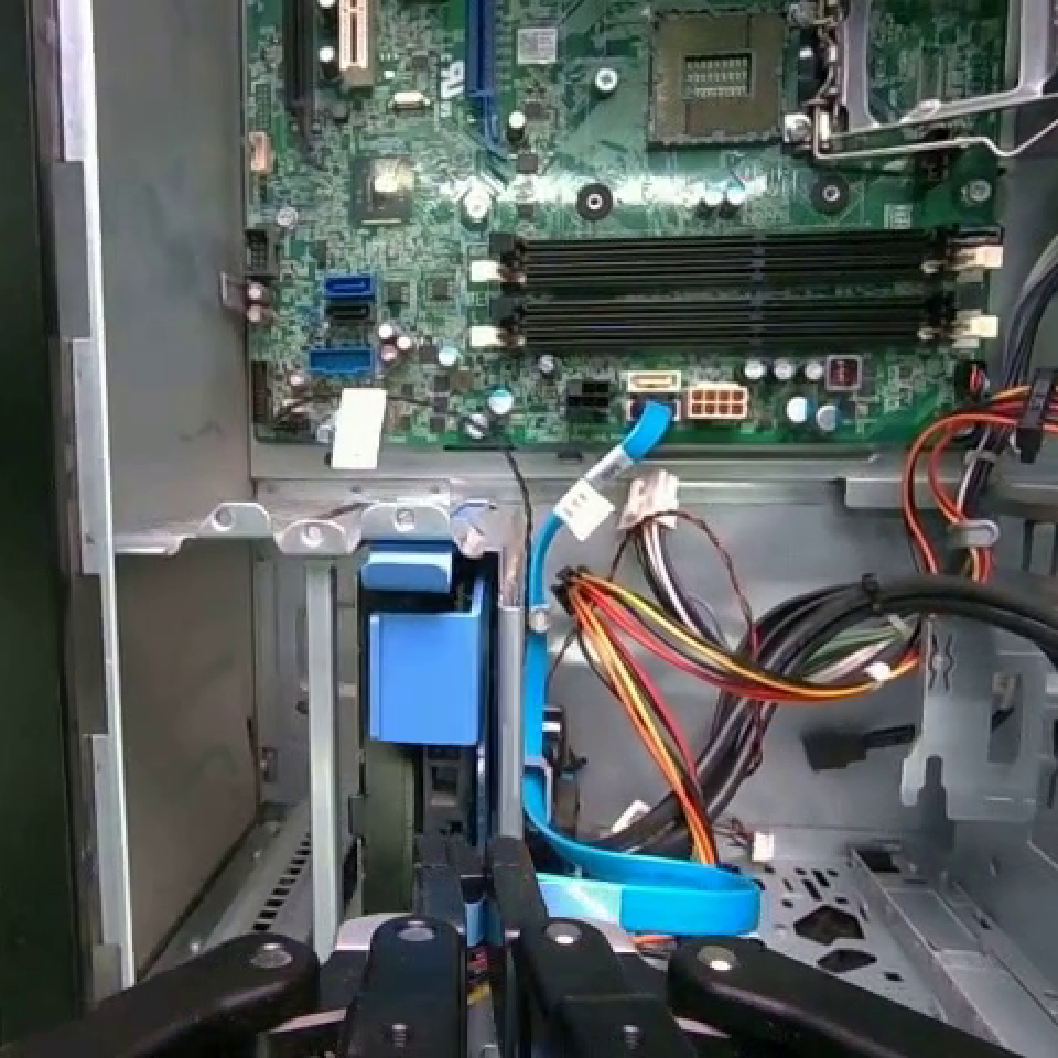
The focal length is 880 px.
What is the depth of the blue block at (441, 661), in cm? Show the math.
Real size: about 2.3 cm
Opposite edges: (369, 658), (486, 663)
Apparent size = sqrt((486 - 369)^2 + (663 - 658)^2) = 117 px
Depth = focal length * real size / apparent size = 880 * 2.3 / 117 = 17.3 cm
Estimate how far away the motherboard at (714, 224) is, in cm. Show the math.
Real size: about 24.5 cm
Opposite edges: (247, 224), (992, 224)
Apparent size = 992 - 247 = 745 px
Depth = focal length * real size / apparent size = 880 * 24.5 / 745 = 28.9 cm
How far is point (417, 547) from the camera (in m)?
0.17
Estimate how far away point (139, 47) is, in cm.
23.4
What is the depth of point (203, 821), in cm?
27.4
